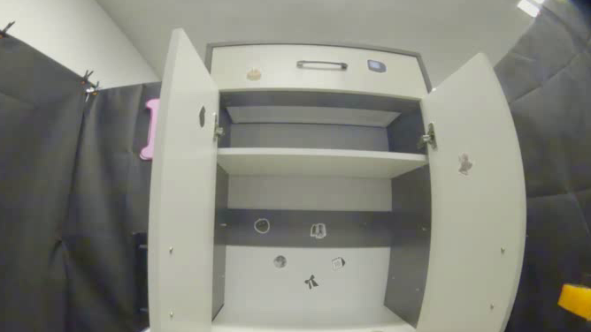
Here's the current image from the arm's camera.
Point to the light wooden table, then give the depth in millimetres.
not found

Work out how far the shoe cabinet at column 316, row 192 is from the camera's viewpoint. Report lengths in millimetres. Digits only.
784

